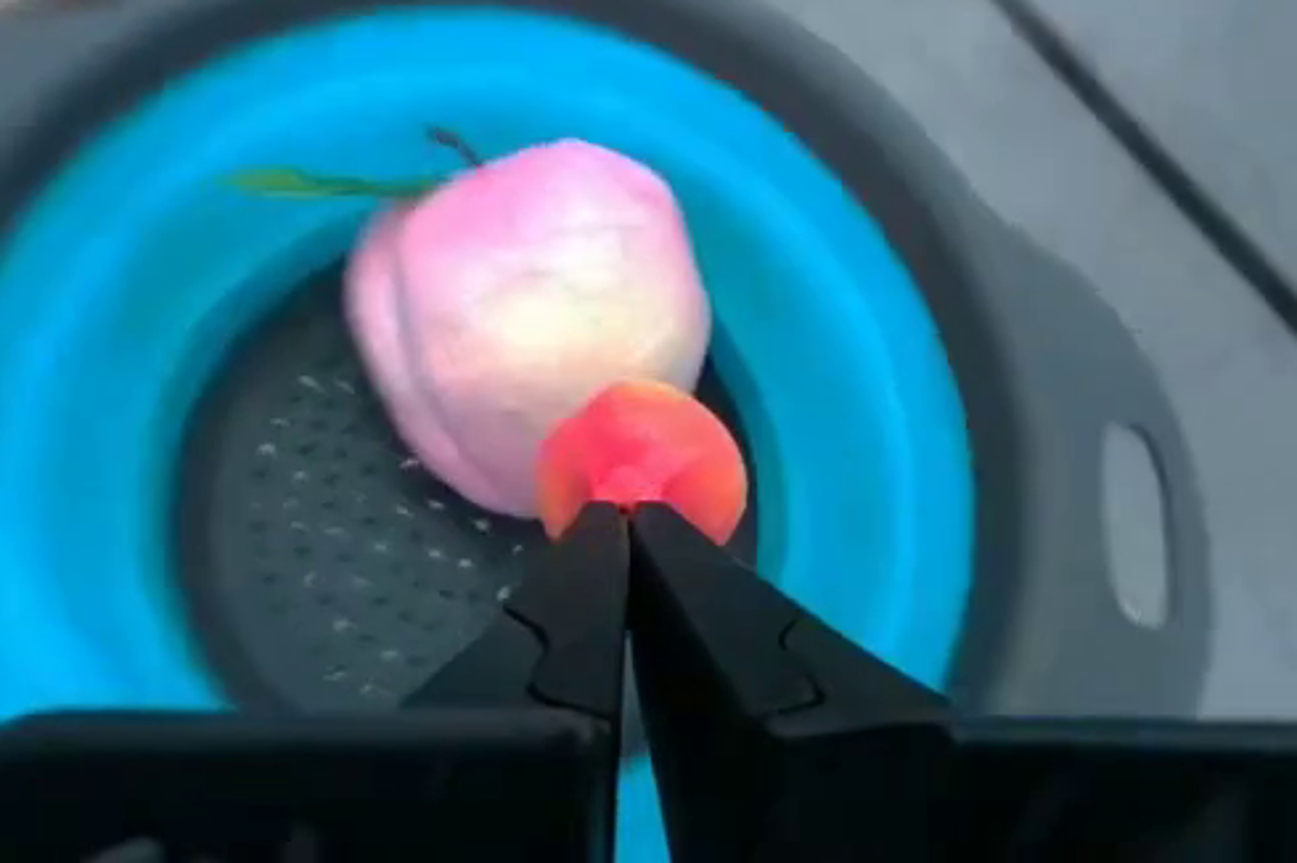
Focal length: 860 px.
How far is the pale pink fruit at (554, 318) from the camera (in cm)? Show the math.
Actual span ≈ 6.7 cm
Edges: (384, 404), (691, 250)
Span in pixels = sqrt((691 - 384)^2 + (404 - 250)^2) = 343 px
Distance = focal length * actual span / span in pixels = 860 * 6.7 / 343 = 16.8 cm
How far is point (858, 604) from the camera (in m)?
0.15
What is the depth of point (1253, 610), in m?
0.37
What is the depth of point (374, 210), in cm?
20.4
